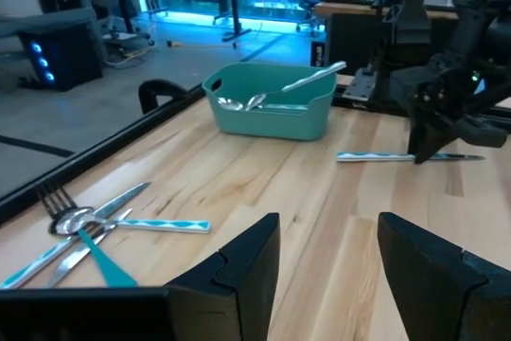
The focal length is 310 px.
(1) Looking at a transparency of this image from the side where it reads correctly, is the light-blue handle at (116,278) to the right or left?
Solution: left
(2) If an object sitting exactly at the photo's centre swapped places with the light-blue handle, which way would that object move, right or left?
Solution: left
